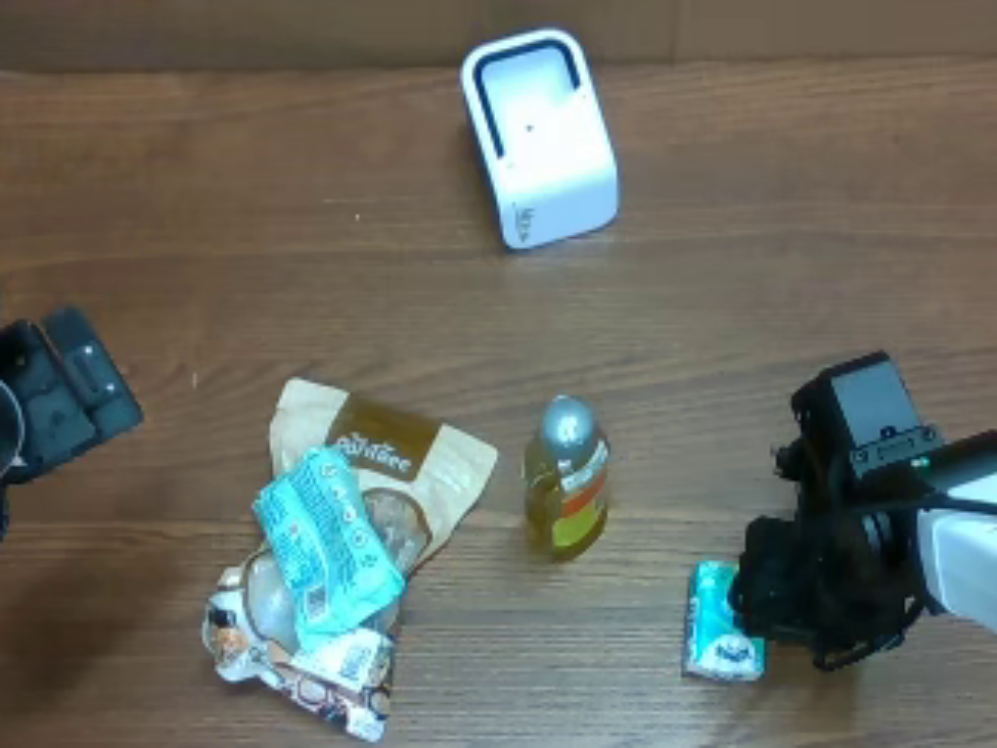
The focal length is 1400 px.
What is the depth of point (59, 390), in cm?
67.8
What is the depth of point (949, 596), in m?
0.640
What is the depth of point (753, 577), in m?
0.815
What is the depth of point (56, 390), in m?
0.678
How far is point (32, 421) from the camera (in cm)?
67.8
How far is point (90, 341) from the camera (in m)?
0.698
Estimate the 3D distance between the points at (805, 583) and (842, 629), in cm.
4.3
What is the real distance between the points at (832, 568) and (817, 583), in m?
0.015
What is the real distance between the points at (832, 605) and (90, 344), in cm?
42.1
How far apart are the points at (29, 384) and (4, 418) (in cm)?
5.4
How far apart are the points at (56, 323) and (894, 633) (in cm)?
49.7
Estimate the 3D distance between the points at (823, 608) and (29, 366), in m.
0.442
